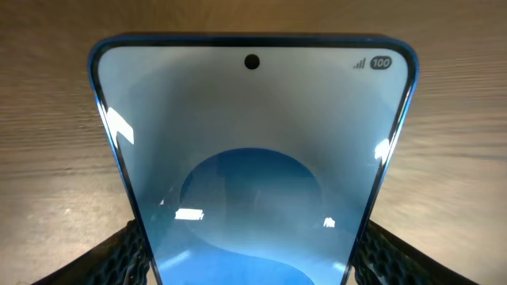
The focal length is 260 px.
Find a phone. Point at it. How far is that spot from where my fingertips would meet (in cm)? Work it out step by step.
Where the fingertips would meet: at (251, 234), depth ≈ 9.5 cm
Phone: at (252, 119), depth ≈ 6.9 cm
Ahead = object depth - fingertip depth = 6.9 - 9.5 = -2.6 cm
Right of the fingertips ≈ 0.1 cm
Down from the fingertips ≈ -4.0 cm
Straight-line distance = sqrt(ahead^2 + right^2 + down^2) = sqrt((-2.6)^2 + 0.1^2 + (-4.0)^2) = 4.8 cm
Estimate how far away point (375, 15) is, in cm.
14.3
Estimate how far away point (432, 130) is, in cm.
16.9
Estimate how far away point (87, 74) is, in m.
0.149
